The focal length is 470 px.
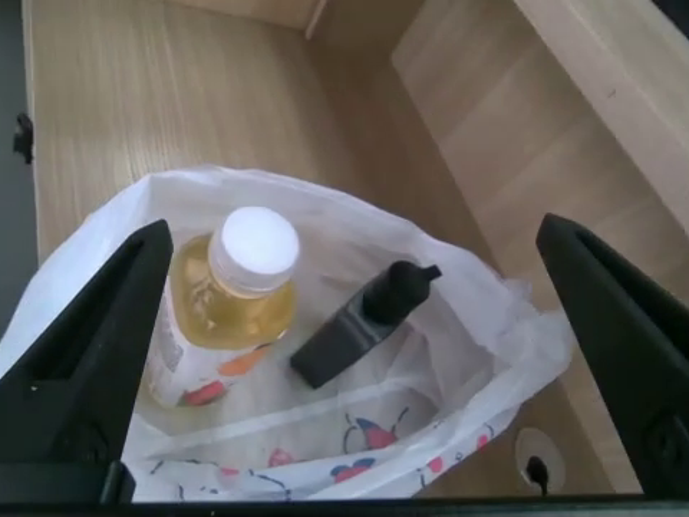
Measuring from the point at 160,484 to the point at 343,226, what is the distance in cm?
21.0

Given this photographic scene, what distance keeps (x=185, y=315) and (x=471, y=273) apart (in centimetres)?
23.9

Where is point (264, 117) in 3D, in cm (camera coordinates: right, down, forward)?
(-8.9, -15.8, 51.8)

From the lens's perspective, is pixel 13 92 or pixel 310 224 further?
pixel 13 92

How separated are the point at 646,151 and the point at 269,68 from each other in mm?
419

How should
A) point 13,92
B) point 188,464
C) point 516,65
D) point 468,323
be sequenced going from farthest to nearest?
point 13,92 > point 516,65 > point 468,323 > point 188,464

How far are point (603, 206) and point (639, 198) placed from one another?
33 mm

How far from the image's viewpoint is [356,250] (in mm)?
390

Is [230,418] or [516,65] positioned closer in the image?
[230,418]

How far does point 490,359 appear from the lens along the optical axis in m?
0.403

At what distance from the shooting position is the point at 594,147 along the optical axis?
48.3 centimetres

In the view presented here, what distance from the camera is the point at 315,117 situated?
1.821 ft

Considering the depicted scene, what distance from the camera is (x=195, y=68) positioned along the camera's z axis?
1.667ft

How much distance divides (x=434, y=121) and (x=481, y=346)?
14.30 inches

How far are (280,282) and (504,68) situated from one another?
477mm

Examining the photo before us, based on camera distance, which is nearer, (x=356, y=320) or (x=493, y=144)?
(x=356, y=320)

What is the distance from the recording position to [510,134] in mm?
560

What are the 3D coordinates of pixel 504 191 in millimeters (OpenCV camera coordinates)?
(189, -79, 569)

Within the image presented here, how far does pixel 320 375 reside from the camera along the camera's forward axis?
36.4 cm

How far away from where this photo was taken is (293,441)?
34.8cm

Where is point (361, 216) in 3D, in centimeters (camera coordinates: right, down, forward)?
(1.2, -3.1, 35.2)

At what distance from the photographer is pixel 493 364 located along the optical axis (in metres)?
0.392

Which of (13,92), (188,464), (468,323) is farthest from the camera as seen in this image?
(13,92)
